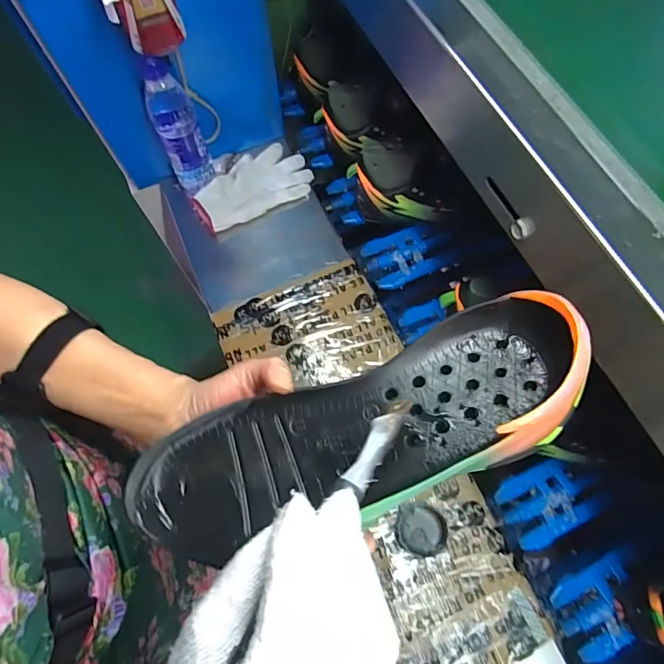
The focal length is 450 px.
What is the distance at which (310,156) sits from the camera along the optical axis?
0.855 metres

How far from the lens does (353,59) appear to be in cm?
79.3

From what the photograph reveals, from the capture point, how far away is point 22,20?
1.755ft

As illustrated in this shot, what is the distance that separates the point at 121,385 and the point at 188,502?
10.4 cm

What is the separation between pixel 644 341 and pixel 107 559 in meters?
0.643

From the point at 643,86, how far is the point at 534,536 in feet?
2.116

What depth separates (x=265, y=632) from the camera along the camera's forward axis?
172 mm

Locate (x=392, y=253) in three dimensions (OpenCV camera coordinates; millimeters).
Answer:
(101, -130, 756)

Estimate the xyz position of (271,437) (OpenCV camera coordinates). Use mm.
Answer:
(-40, 69, 297)

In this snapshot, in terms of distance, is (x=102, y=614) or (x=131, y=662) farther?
(x=131, y=662)

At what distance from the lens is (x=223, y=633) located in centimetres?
19.1

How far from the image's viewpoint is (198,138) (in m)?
0.685

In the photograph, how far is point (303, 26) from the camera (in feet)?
2.420

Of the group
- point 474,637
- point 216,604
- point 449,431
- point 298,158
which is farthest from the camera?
point 298,158

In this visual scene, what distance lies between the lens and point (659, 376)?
0.582m

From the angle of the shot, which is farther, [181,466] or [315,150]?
[315,150]

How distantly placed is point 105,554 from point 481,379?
0.966ft

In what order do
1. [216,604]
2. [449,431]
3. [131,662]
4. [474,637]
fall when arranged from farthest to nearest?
[474,637] > [131,662] > [449,431] > [216,604]

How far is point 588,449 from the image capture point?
56.5 centimetres

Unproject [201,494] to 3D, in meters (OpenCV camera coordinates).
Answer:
(-0.084, 0.104, 0.292)

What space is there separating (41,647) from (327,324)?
1.617ft

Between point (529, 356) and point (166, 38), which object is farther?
point (166, 38)

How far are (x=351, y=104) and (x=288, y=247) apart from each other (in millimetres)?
254
